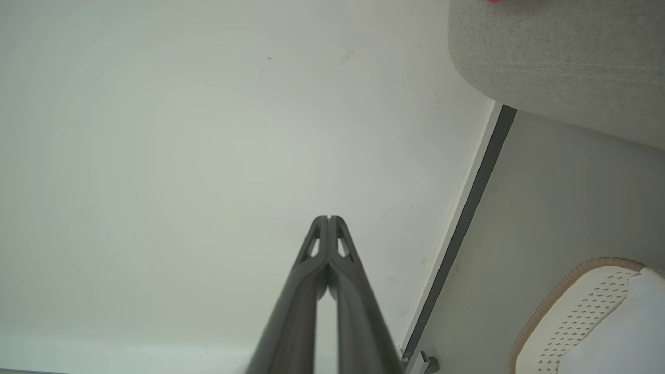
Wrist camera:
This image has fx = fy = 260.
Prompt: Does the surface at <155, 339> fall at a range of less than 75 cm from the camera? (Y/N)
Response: N

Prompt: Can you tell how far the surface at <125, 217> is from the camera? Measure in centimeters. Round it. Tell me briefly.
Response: The surface at <125, 217> sits 68 cm from the camera.

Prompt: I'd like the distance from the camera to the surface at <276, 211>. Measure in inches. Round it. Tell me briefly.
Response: The depth of the surface at <276, 211> is 28 in.

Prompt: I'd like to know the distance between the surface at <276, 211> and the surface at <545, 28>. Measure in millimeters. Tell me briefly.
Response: The 3D distance between the surface at <276, 211> and the surface at <545, 28> comes to 635 mm.

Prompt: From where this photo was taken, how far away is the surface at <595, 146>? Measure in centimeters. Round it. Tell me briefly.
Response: Along the camera's viewing axis, the surface at <595, 146> is 43 cm out.

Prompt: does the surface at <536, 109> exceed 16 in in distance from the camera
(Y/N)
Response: N

